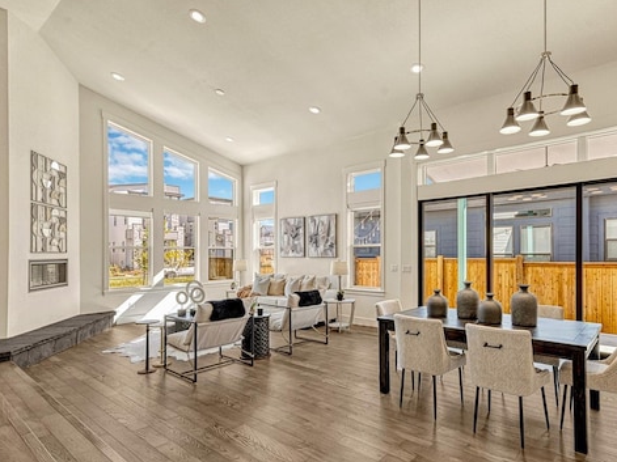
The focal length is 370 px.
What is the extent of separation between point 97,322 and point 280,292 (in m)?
3.27

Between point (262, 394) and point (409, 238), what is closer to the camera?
point (262, 394)

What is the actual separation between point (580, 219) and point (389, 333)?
3028mm

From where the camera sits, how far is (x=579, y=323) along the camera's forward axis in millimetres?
3072

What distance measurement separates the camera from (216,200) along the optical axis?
9677 millimetres

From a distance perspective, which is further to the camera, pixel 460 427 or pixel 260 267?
pixel 260 267

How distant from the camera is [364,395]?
11.9ft

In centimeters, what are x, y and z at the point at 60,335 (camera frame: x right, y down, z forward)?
(-345, 149, 559)

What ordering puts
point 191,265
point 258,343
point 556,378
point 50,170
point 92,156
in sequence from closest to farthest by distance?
point 556,378 < point 258,343 < point 50,170 < point 92,156 < point 191,265

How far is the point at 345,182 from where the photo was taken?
25.0 ft

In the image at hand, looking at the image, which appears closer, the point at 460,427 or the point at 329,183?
the point at 460,427

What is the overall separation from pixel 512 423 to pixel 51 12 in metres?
7.34

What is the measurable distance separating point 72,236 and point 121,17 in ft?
12.4

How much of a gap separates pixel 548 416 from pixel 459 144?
406 centimetres

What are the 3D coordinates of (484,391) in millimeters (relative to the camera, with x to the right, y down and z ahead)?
(1808, 1655, 3627)

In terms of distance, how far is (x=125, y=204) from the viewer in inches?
313

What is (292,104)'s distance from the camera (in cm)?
653

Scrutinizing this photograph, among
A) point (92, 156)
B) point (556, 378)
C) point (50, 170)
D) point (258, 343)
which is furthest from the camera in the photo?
point (92, 156)

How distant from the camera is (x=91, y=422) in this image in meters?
3.24

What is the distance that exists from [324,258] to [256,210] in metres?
2.62

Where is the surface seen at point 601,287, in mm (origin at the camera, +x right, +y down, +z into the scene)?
(3764, 719, 4430)

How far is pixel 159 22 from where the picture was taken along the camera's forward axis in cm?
511

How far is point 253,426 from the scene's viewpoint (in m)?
3.06
